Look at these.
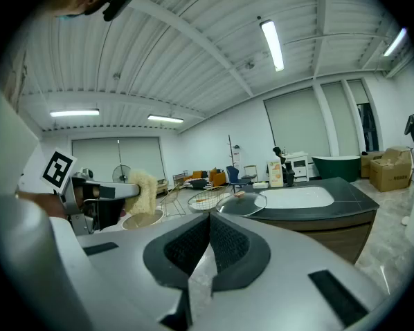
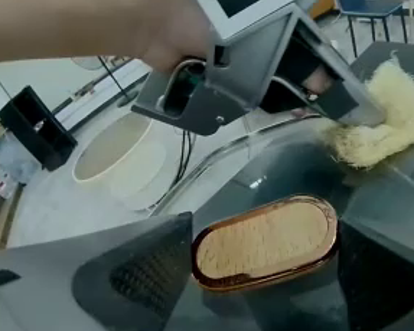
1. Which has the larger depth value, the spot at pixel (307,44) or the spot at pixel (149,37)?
The spot at pixel (149,37)
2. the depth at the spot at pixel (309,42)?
0.09 m
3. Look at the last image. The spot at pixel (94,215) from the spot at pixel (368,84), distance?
2.09 m
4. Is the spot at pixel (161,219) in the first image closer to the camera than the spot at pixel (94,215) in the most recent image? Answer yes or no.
Yes
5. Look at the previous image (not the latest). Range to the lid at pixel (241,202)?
0.62 m
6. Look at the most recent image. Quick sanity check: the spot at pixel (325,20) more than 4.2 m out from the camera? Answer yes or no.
No
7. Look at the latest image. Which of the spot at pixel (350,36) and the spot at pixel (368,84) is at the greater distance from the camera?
The spot at pixel (350,36)
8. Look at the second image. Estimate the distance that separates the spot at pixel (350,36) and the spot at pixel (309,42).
2.42 m
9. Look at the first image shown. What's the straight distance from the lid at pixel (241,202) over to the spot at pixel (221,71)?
2.62 m
